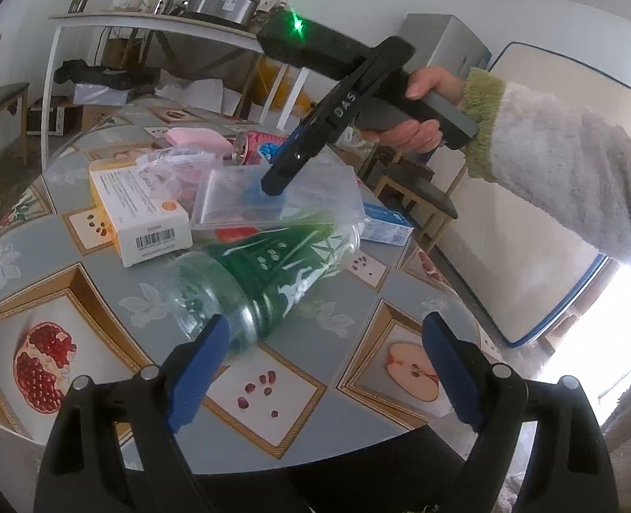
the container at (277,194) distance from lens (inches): 8
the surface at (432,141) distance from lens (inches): 8
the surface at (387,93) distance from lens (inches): 8
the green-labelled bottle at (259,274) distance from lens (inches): 6
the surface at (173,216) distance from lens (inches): 8
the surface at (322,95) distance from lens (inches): 82
